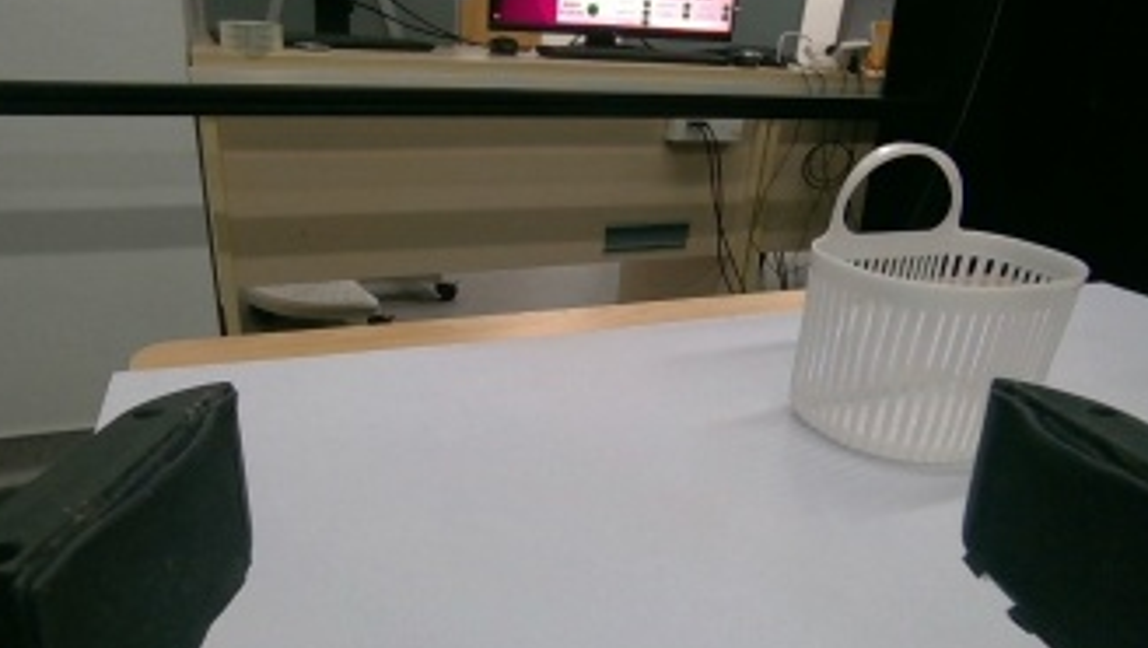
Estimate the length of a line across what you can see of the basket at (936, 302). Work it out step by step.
Physical size ≈ 12.4 cm
Edge pixels: (813, 259), (1045, 375)
Apparent size = √((1045 − 813)² + (375 − 259)²) = 259 px
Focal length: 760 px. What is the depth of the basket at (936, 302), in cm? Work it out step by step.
Depth = focal length × physical size ÷ apparent size = 760 × 12.4 ÷ 259 = 36.4 cm
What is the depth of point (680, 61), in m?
1.733
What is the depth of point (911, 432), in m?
0.362
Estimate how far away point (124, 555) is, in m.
0.065
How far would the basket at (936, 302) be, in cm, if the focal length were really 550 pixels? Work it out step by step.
Depth = focal length × physical size ÷ apparent size = 550 × 12.4 ÷ 259 = 26.3 cm
